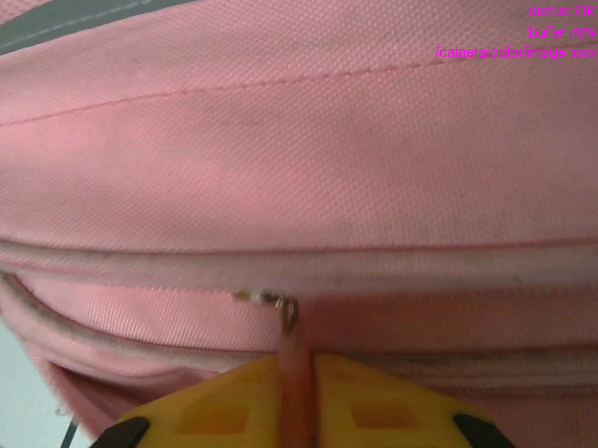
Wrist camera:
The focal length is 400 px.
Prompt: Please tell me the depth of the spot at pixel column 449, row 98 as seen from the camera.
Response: roughly 2.8 in

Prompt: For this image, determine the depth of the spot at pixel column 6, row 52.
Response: roughly 3.5 in

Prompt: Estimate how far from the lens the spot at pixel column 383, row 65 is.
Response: roughly 2.8 in

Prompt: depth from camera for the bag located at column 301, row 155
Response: roughly 3.0 in

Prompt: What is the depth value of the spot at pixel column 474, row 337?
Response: roughly 3.4 in

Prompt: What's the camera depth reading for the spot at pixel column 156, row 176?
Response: roughly 3.3 in

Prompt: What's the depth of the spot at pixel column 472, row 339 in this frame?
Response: roughly 3.4 in

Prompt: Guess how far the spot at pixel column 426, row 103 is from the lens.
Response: roughly 2.8 in

